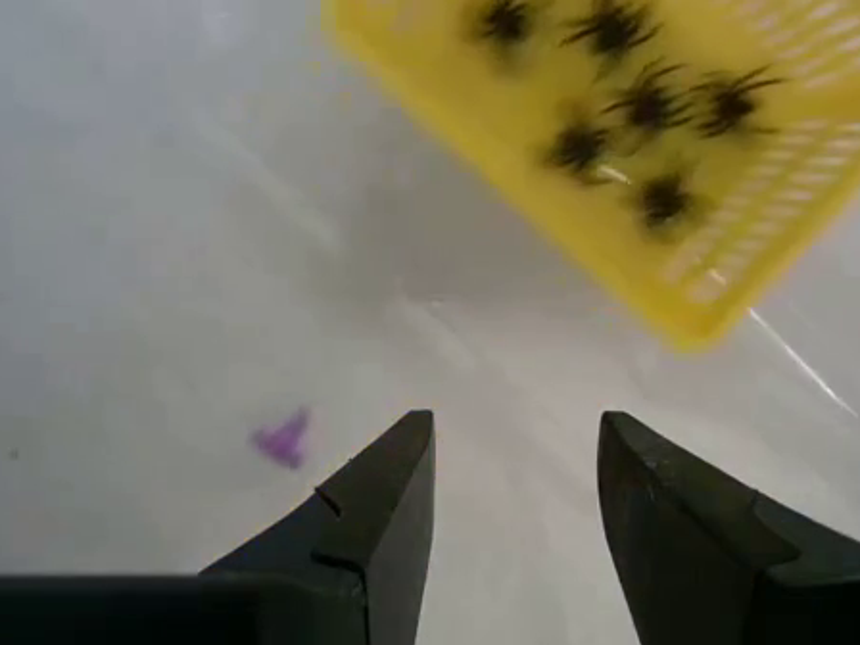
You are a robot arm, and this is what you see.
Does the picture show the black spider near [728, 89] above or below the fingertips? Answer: above
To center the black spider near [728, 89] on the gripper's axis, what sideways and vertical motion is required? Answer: 0.083 m to the right, then 0.063 m up
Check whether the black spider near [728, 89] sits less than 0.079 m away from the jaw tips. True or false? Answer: false
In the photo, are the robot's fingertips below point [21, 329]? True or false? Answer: true
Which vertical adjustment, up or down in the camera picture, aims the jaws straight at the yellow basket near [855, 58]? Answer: up
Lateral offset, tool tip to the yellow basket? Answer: 0.110 m to the right
